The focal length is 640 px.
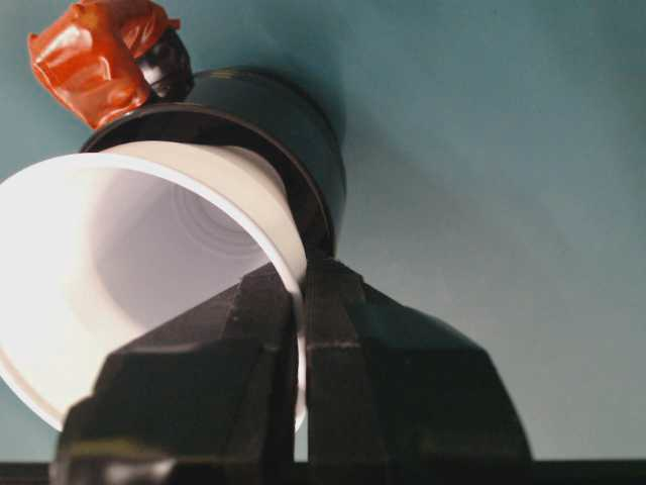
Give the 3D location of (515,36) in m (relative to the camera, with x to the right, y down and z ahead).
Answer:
(0.055, -0.072, 0.193)

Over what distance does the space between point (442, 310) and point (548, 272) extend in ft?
0.13

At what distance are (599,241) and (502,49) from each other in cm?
7.6

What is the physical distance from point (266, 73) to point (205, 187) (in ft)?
0.37

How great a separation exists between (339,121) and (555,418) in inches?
5.85

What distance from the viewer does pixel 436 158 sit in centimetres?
21.1

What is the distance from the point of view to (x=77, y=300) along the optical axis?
0.14m

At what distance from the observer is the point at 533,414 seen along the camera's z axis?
0.841ft

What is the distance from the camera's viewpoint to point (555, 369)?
0.24 metres

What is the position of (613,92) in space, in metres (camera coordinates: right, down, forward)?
(0.088, -0.057, 0.198)

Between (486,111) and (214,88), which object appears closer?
(214,88)

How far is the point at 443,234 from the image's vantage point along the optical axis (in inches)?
8.81

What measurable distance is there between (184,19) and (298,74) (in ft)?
0.13

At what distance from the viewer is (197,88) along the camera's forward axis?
16.9 centimetres

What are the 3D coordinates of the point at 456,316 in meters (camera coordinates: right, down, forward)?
(0.045, 0.017, 0.238)

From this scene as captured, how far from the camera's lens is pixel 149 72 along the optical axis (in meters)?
0.17

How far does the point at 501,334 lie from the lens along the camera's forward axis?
0.789ft

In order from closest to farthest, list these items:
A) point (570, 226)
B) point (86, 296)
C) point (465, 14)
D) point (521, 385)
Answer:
point (86, 296), point (465, 14), point (570, 226), point (521, 385)

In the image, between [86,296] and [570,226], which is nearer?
[86,296]

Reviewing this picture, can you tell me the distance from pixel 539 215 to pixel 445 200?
0.108 ft

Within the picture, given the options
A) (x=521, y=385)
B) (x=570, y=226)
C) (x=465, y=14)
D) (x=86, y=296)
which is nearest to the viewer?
(x=86, y=296)

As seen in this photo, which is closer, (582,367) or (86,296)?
(86,296)

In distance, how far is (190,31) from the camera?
7.84 inches
